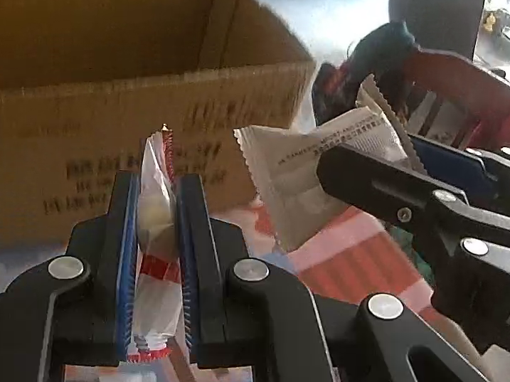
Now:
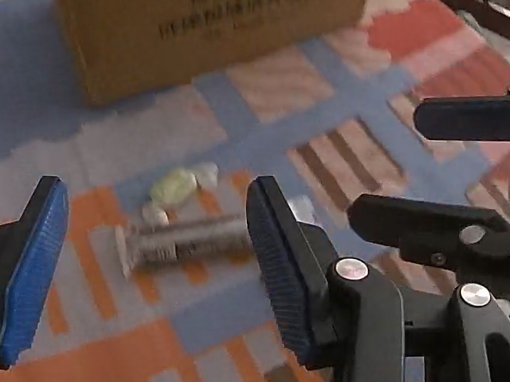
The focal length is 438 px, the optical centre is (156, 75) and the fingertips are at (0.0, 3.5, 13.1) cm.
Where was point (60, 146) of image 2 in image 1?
out of view
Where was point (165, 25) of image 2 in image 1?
[50, 203]
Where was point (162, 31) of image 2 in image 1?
[47, 207]
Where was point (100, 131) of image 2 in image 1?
out of view
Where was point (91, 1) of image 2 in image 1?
out of view
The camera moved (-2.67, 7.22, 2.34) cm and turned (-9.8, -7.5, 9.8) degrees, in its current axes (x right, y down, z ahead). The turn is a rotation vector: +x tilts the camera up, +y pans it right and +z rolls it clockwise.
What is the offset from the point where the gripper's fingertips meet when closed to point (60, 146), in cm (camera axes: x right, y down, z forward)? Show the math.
Match in image 1: out of view, so can't triangulate
Depth ≈ 27.5 cm
Right of the camera ≈ -6.1 cm
Down from the camera ≈ 4.6 cm
Offset = (right, down, depth) - fingertips = (-6.1, 4.6, 27.5) - (0.0, 3.5, 13.1) = (-6.1, 1.1, 14.4) cm
Would the fingertips close on that exact spot? no
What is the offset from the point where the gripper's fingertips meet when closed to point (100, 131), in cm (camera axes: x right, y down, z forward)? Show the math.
Match in image 1: out of view, so can't triangulate
Depth ≈ 28.1 cm
Right of the camera = (x - centre x) * depth / focal length = (100 - 156) * 28.1 / 438 = -3.6 cm
Down from the camera = (y - centre y) * depth / focal length = (131 - 75) * 28.1 / 438 = 3.6 cm
Offset = (right, down, depth) - fingertips = (-3.6, 3.6, 28.1) - (0.0, 3.5, 13.1) = (-3.6, 0.1, 15.0) cm
Would the fingertips close on that exact spot? no
